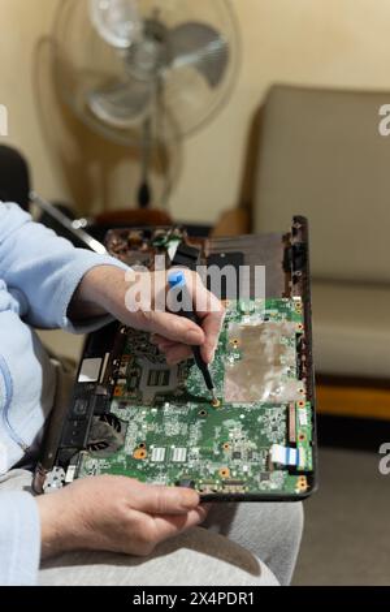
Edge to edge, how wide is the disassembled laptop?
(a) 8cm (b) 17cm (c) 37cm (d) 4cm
c
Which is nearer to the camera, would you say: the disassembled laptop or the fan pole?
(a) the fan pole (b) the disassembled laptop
b
